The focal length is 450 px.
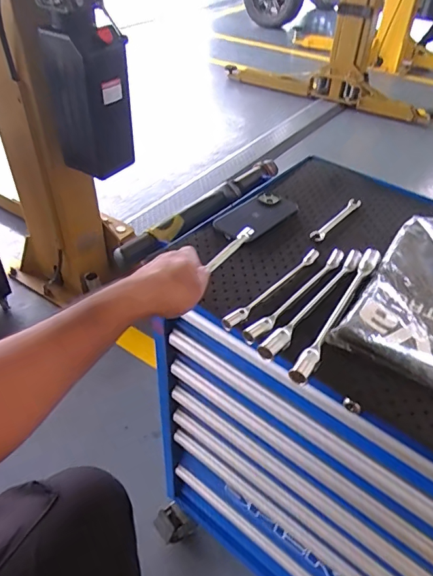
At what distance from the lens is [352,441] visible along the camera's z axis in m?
0.605

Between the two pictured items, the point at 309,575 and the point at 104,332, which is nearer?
the point at 104,332

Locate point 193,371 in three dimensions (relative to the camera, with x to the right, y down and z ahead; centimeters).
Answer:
(-3.9, 14.3, 76.3)

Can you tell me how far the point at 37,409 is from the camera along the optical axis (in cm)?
38.2

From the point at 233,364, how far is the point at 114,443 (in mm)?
973

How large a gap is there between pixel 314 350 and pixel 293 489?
0.402m

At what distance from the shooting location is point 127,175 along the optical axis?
2.571 meters

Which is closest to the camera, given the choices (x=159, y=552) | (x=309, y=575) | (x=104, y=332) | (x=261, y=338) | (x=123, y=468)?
(x=104, y=332)

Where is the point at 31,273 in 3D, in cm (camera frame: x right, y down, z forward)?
(-87.5, -7.0, 211.1)

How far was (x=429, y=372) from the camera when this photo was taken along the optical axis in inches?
19.65

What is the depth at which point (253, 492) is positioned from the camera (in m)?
0.882

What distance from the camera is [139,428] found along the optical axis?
1.478 m

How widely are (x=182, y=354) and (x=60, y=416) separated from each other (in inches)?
39.67

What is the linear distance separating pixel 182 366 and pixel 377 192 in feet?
1.517

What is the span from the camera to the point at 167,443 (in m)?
1.024

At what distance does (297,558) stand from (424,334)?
591mm

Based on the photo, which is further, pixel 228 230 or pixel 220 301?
pixel 228 230

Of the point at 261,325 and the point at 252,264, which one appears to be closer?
the point at 261,325

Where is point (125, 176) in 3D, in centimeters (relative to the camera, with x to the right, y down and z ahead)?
(-52.1, -64.1, 256.5)

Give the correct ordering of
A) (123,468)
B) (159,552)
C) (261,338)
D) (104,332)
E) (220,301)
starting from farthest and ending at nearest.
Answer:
(123,468)
(159,552)
(220,301)
(261,338)
(104,332)

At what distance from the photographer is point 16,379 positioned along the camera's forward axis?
0.369m

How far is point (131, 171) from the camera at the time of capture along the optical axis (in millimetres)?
2581

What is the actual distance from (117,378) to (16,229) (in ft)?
4.507
